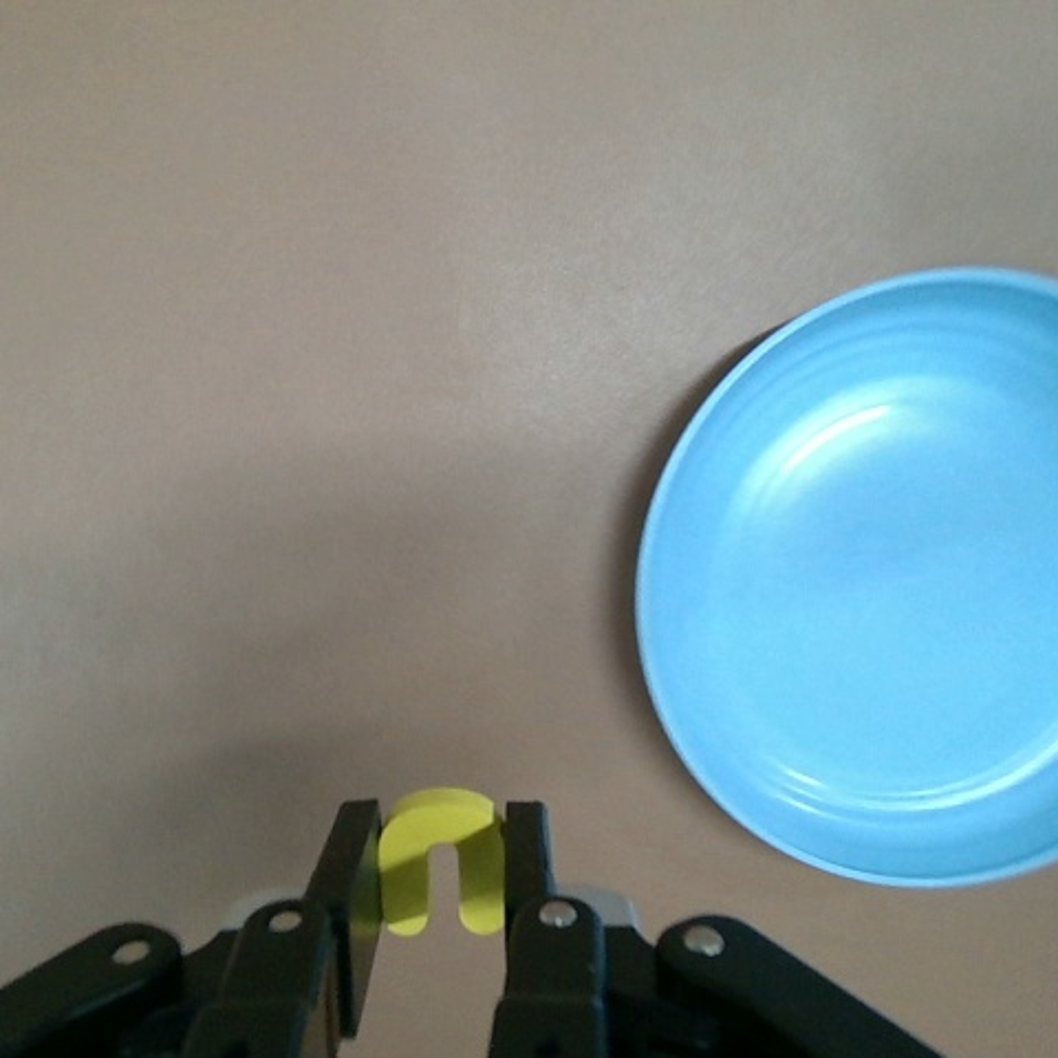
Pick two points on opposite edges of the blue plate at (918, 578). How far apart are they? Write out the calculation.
True size ≈ 19.6 cm
Edge pixels: (918, 274), (918, 884)
Apparent size = 884 − 274 = 610 px
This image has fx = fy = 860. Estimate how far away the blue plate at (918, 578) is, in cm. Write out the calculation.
Depth = focal length × true size / apparent size = 860 × 19.6 / 610 = 27.6 cm
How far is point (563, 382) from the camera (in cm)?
28.2
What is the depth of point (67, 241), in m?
0.273
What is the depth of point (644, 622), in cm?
26.6
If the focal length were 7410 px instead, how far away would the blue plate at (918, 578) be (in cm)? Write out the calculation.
Depth = focal length × true size / apparent size = 7410 × 19.6 / 610 = 238.1 cm
